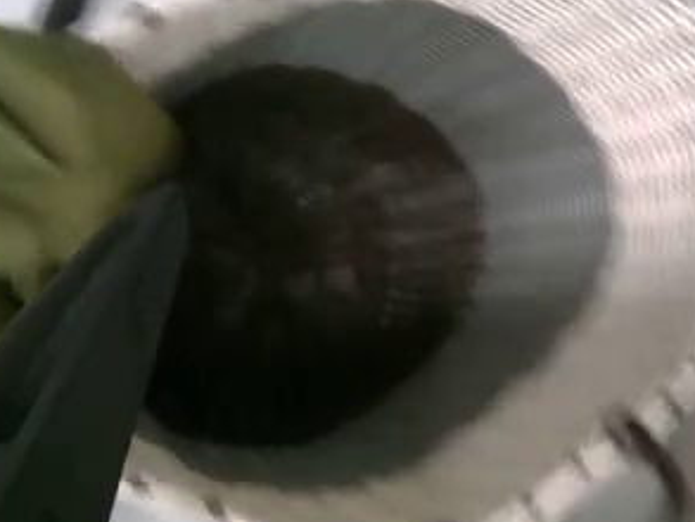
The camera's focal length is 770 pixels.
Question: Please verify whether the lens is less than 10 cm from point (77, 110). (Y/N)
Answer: N

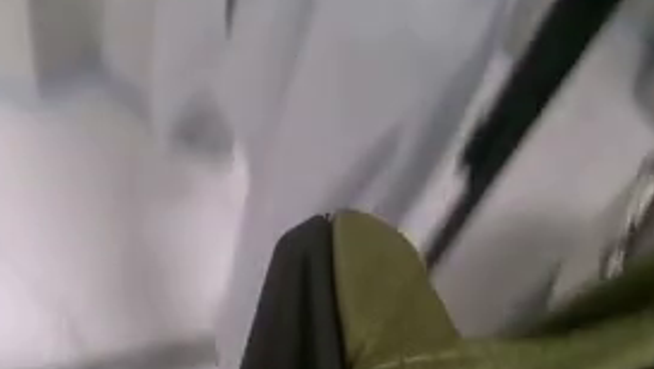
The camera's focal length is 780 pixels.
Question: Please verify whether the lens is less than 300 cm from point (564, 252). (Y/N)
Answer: Y

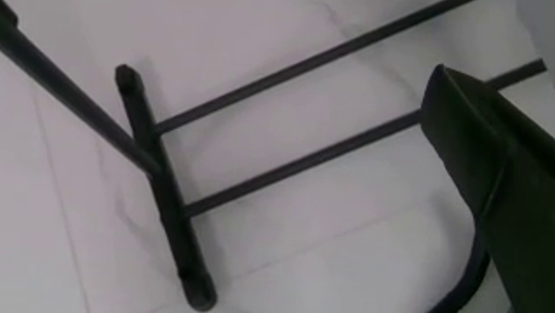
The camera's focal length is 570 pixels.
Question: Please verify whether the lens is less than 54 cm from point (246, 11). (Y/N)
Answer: N

